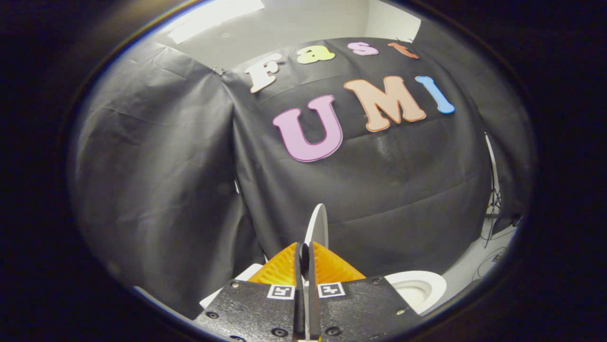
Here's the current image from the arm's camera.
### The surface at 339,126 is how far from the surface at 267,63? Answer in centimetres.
about 85.6 cm

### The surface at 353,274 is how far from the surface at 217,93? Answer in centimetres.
about 117.1 cm

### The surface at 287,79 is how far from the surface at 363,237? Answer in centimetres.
about 99.4 cm

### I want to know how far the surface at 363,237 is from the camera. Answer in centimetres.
about 52.3 cm

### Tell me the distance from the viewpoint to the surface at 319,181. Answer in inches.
about 23.8 in

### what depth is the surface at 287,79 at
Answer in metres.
about 0.719 m

